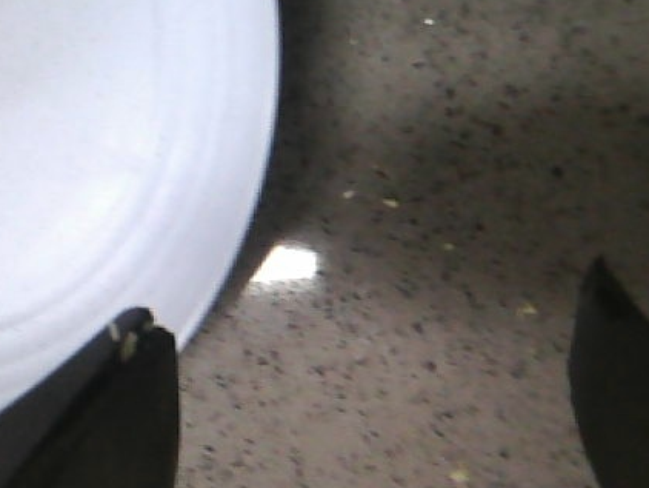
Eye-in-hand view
With the gripper as reference, the plate @ (69, 133) sits to the left.
The along-axis distance from the fingertips to the plate @ (69, 133) works out to 9.4 cm.
